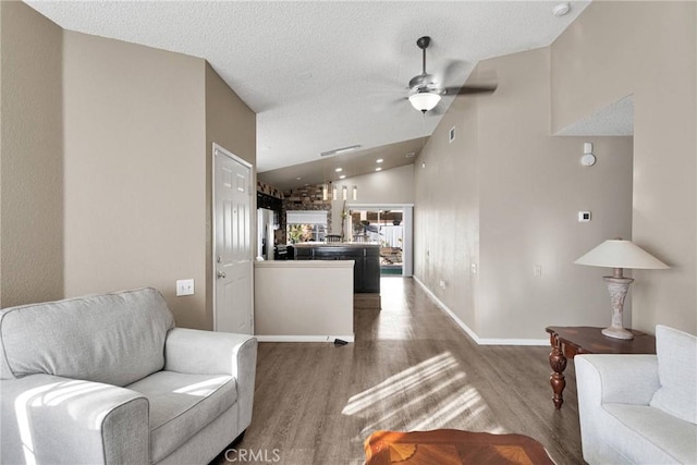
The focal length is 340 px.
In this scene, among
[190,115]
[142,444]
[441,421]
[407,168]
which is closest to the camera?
[142,444]

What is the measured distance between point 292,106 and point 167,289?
253 centimetres

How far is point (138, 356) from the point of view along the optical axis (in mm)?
1991

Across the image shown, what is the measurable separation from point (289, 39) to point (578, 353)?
314 cm

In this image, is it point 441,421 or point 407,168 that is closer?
point 441,421

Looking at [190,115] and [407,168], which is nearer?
[190,115]

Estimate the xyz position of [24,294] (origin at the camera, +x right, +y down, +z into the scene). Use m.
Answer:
(-2.00, 0.38, 2.13)

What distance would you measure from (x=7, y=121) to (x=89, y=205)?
0.67m

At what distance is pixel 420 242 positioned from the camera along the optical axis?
8.62 metres

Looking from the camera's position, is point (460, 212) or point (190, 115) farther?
point (460, 212)

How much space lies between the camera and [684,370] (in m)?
1.62

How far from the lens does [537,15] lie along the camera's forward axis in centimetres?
307

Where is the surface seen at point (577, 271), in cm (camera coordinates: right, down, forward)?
(255, 44, 383)

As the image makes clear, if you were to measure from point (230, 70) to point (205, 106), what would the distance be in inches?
20.1

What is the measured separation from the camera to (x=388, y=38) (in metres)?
2.96

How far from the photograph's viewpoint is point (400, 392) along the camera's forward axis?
280 cm

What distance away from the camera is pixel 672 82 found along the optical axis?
217cm

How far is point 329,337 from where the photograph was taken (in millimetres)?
4141

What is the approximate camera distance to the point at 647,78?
7.82 ft

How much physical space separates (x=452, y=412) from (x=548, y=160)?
114 inches

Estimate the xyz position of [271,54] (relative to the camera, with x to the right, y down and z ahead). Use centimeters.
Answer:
(-66, -152, 296)

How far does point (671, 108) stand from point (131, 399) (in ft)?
11.0

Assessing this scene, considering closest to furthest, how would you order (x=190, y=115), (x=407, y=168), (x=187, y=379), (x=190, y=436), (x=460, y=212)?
(x=190, y=436), (x=187, y=379), (x=190, y=115), (x=460, y=212), (x=407, y=168)
